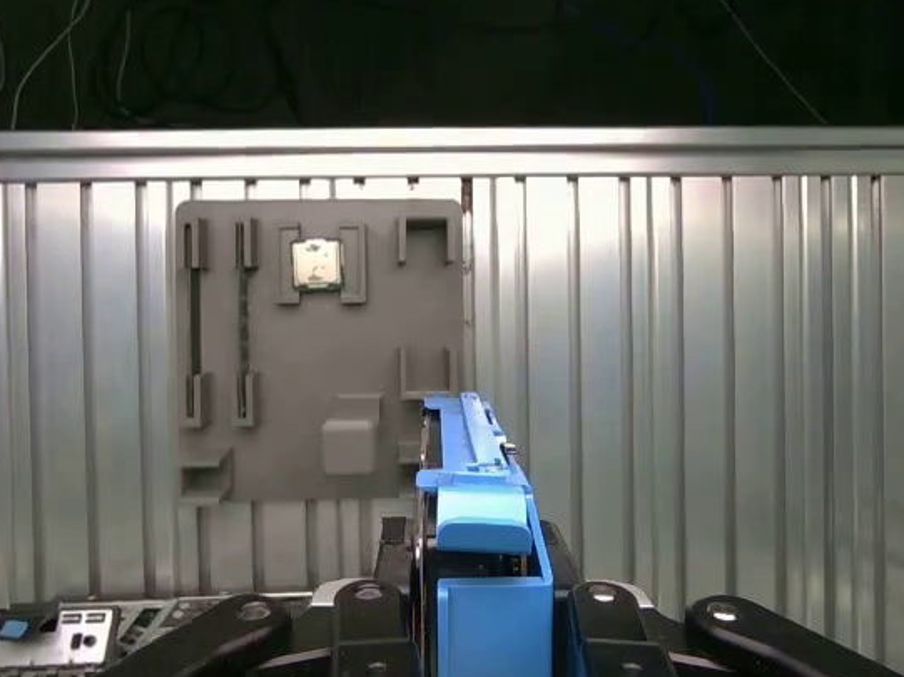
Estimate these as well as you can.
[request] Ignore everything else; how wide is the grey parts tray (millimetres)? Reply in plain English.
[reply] Approximately 200 mm.
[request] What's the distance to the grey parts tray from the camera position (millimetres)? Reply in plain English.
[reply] The camera is 478 mm from the grey parts tray.
